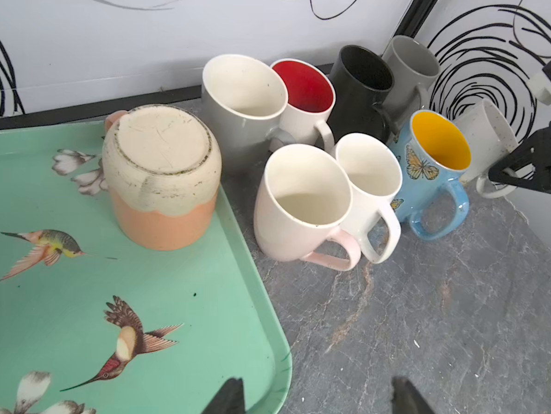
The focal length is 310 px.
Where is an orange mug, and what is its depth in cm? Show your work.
Location: (160, 145)
Opposite edges: (161, 105), (161, 250)
Size in pixels = 250 − 105 = 145 px
Actual size ≈ 11.9 cm
Distance from the camera = focal length × actual size / size in pixels = 310 × 11.9 / 145 = 25.4 cm
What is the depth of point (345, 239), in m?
0.272
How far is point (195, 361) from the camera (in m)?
0.262
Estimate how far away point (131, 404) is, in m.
0.233
